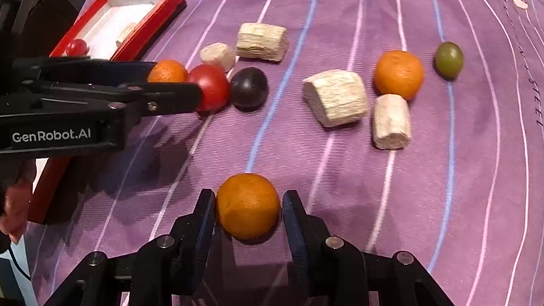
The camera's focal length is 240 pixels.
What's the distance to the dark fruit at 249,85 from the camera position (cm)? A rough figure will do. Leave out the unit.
15
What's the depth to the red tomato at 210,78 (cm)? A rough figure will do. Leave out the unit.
15
